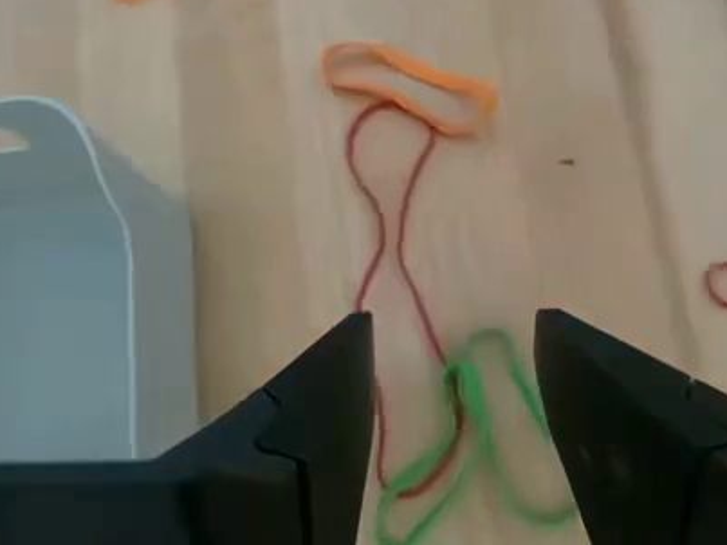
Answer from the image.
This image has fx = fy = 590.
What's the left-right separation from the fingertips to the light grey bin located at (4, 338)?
About 17.3 centimetres to the left.

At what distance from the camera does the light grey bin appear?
I'd say 24.0 centimetres.

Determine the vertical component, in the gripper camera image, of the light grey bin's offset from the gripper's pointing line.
That's 7.0 centimetres down, gripper frame.

